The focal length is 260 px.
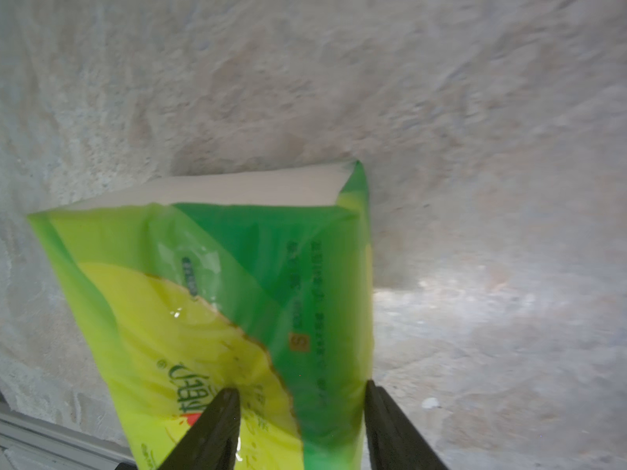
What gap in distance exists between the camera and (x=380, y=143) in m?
0.10

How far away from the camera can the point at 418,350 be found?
129 mm

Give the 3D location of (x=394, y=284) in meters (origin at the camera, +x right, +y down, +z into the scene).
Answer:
(0.037, 0.022, 0.121)

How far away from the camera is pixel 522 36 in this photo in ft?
0.28

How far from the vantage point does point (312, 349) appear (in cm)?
7.3

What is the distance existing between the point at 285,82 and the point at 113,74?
8.2 cm

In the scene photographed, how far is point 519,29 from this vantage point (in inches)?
3.38

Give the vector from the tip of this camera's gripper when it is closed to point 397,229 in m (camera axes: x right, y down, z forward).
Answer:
(0.039, -0.056, 0.020)

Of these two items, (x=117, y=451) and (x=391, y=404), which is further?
(x=117, y=451)

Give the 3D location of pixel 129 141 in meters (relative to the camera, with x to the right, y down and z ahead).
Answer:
(-0.091, -0.043, 0.129)

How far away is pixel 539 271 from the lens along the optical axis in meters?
0.11

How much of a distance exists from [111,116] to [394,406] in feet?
0.55

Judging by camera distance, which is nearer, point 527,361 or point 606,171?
point 606,171

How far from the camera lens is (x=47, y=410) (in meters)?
0.25

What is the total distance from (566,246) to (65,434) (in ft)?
1.39

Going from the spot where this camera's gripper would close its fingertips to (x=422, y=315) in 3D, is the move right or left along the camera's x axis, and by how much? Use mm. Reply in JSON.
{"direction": "right", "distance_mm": 54}

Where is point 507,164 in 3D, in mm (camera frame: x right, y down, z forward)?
(69, -23, 97)

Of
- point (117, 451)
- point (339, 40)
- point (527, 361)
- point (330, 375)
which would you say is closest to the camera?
point (330, 375)

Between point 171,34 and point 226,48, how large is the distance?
0.03m

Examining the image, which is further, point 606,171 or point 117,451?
point 117,451

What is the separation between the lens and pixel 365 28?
0.309 feet

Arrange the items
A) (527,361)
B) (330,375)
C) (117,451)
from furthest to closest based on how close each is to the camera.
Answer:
(117,451) > (527,361) > (330,375)

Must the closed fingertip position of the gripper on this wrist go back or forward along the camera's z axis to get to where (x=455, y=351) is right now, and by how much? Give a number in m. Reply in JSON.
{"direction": "forward", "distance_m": 0.032}

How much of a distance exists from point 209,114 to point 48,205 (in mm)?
127

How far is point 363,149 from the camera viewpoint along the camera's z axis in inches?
4.18

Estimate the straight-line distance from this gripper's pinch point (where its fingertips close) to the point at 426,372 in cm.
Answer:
7.3

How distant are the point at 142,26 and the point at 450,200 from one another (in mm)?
142
